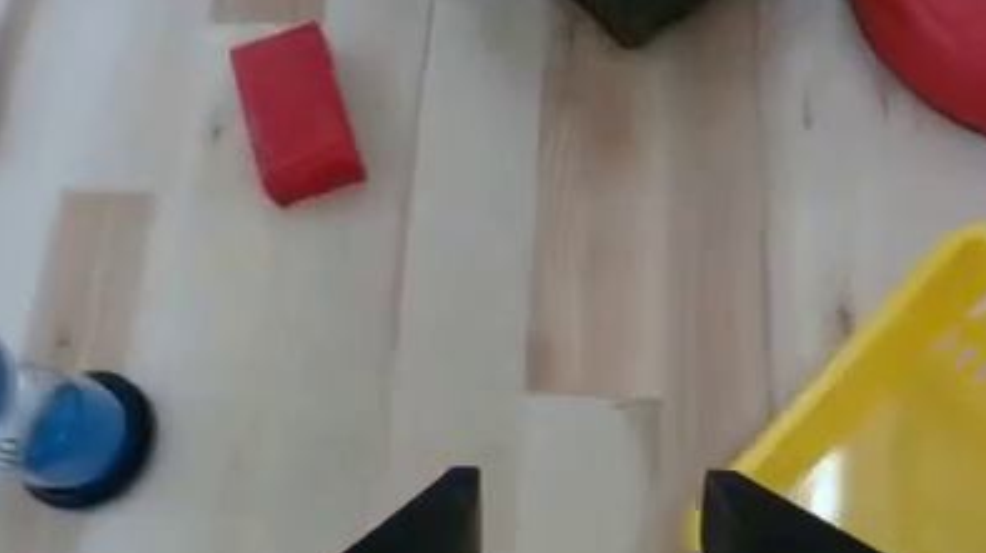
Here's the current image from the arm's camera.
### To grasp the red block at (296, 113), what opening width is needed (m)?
0.03 meters

